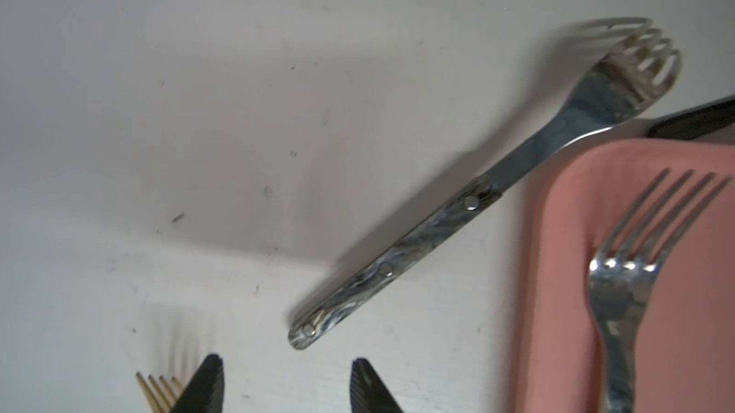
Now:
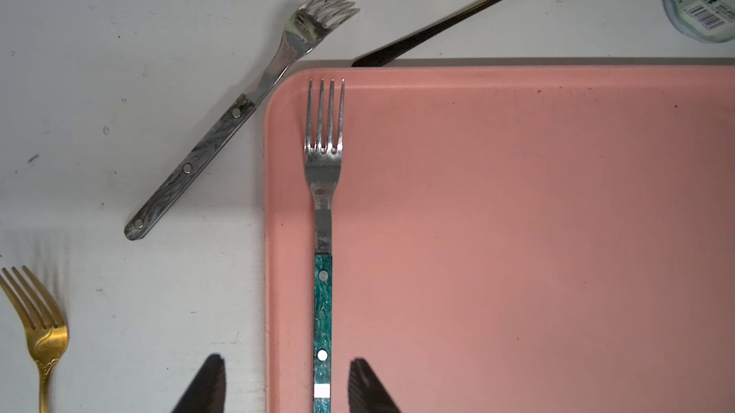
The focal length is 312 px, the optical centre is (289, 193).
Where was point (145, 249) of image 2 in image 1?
[308, 357]
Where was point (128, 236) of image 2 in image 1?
[293, 343]
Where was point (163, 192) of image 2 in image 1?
[345, 293]
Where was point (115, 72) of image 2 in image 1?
[286, 116]
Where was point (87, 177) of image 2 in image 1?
[241, 250]
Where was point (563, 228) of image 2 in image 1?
out of view
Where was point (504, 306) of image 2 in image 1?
out of view
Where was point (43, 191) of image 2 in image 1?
[188, 261]
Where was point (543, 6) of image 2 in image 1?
out of view
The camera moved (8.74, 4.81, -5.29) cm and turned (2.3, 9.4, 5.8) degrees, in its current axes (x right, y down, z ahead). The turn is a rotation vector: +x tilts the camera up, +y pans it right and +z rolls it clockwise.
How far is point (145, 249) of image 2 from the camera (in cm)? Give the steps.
Same point in image 1: (308, 357)
Lens distortion: small, but non-square pixels can throw off triangulation
Depth ~ 20.6 cm
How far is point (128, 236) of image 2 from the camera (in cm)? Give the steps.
Same point in image 1: (293, 343)
Lens distortion: small, but non-square pixels can throw off triangulation
Depth ~ 20.0 cm
